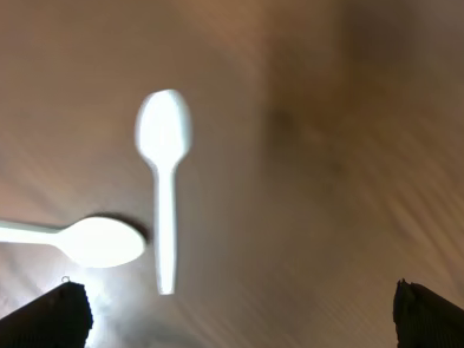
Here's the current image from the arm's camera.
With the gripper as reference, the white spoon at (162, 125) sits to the left.
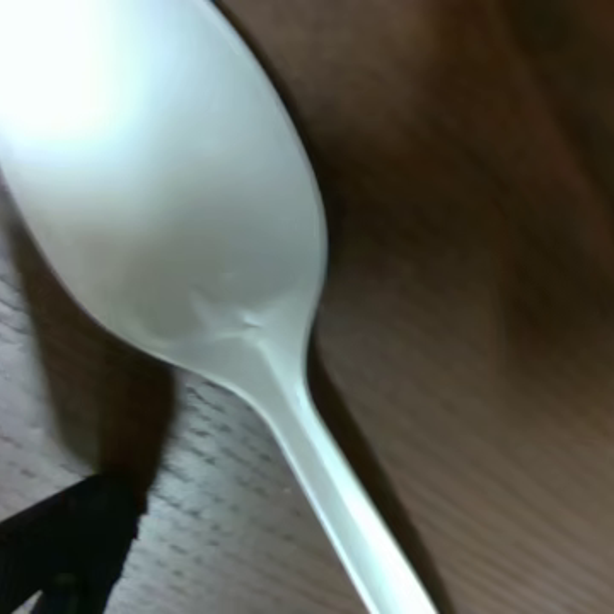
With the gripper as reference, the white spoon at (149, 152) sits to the left.
